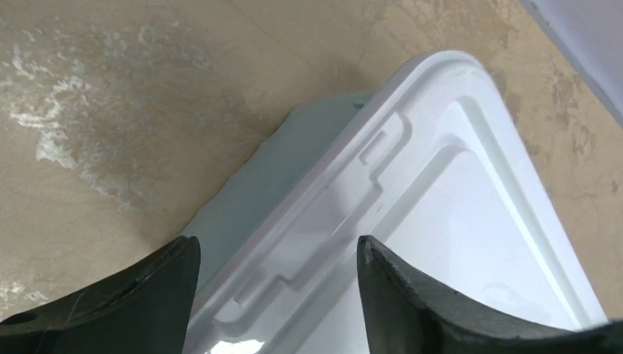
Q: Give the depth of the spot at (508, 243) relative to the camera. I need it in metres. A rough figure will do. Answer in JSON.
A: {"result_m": 0.20}
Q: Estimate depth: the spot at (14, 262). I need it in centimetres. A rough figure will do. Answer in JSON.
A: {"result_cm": 23}
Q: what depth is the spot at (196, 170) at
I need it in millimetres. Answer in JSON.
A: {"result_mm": 277}
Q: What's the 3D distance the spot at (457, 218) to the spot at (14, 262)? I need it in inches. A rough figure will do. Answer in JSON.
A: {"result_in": 10}
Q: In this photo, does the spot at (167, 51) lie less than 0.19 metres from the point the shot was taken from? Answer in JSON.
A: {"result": false}
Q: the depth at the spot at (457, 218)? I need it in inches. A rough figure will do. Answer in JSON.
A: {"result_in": 7}
